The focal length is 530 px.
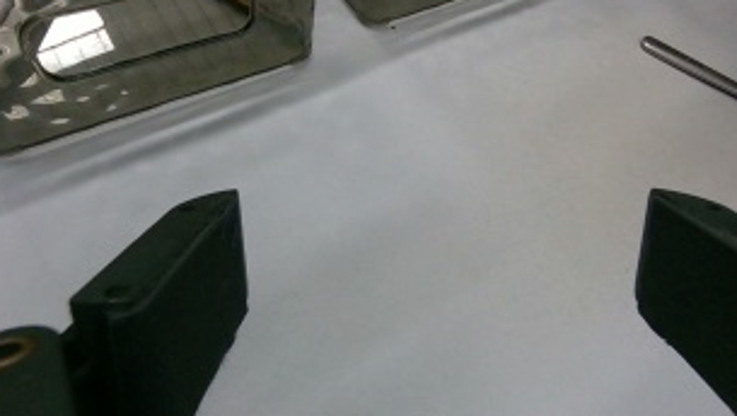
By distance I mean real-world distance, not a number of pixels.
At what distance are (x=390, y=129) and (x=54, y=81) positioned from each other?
140 mm

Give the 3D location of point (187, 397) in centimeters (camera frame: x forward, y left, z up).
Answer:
(7.8, 2.6, -2.7)

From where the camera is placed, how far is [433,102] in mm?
266

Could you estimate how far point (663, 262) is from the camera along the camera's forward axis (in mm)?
89

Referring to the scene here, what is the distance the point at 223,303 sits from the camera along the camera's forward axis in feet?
0.291

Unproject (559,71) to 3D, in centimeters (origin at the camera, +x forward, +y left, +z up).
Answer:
(29.0, -10.9, 7.8)

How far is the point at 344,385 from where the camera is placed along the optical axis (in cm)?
19.3

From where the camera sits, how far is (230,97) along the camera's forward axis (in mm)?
252

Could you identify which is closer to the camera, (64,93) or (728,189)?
(64,93)

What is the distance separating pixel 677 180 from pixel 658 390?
4.41 inches

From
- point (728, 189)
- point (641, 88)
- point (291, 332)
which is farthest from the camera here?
point (641, 88)

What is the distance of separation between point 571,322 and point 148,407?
186mm

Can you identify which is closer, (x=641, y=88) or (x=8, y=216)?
(x=8, y=216)

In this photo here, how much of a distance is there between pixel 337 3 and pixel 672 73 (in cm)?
20.5

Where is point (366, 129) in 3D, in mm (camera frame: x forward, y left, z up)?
(253, 1, 38)

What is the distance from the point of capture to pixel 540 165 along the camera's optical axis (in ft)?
0.834

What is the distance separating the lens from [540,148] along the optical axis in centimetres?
26.0

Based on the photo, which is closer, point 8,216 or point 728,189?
point 8,216

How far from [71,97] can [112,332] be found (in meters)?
0.184

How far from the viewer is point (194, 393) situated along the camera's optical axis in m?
0.080

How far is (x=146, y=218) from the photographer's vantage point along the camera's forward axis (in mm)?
217

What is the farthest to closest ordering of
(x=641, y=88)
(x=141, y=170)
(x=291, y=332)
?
(x=641, y=88) → (x=141, y=170) → (x=291, y=332)

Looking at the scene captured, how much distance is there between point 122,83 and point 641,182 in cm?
24.6
